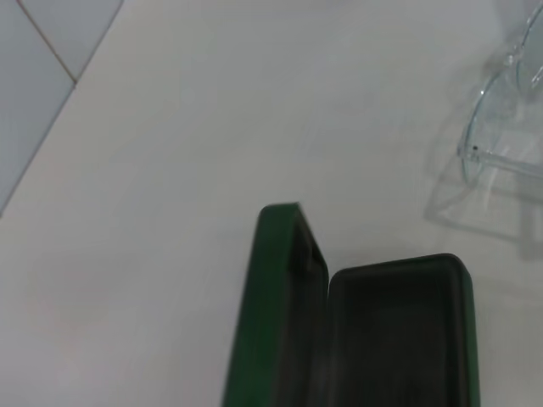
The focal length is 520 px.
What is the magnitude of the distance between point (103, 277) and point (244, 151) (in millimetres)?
120

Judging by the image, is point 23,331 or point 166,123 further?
point 166,123

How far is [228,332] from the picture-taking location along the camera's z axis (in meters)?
0.268

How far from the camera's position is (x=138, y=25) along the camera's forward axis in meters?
0.477

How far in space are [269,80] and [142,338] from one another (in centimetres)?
20.6

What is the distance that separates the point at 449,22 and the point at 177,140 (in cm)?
21.0

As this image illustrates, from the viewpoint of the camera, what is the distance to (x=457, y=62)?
1.124 feet

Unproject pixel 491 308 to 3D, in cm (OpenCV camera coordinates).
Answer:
(10.4, 4.7, 24.0)

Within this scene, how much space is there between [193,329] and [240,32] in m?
0.261

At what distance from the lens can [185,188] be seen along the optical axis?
339 mm

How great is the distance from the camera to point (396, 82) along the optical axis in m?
0.347

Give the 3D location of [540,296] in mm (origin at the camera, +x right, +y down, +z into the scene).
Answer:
(125, 41, 238)

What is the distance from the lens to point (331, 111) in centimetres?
34.7

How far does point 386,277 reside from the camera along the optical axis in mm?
257

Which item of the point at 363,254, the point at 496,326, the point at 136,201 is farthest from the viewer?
the point at 136,201

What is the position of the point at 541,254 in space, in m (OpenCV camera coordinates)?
(0.132, 0.024, 0.250)

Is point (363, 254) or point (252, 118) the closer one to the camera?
point (363, 254)

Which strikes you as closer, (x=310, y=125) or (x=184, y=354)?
(x=184, y=354)

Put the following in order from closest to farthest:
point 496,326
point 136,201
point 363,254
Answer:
1. point 496,326
2. point 363,254
3. point 136,201

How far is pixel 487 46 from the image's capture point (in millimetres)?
344

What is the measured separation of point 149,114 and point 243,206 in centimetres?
12.9

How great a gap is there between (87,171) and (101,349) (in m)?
0.143

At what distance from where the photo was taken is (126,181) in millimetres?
358
